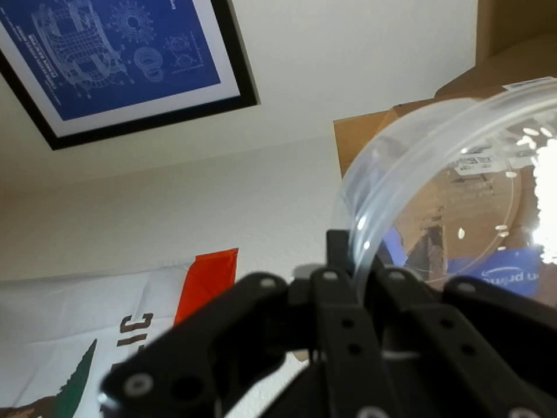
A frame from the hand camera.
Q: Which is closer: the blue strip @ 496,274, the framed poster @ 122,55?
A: The blue strip.
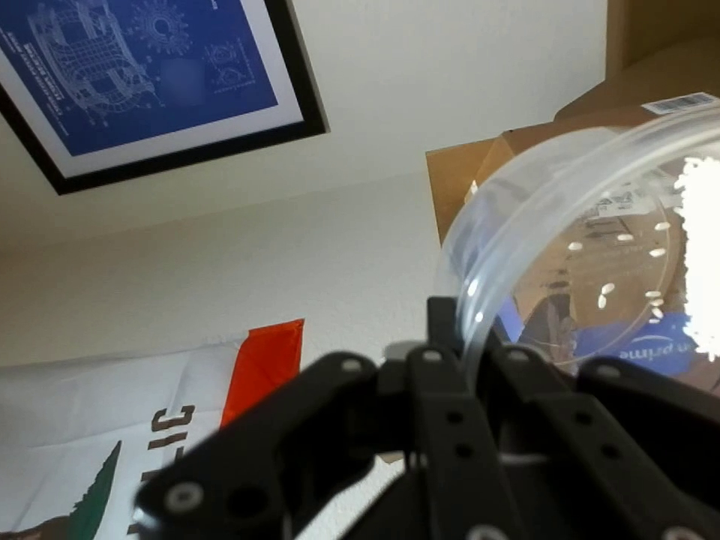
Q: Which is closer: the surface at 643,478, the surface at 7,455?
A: The surface at 643,478.
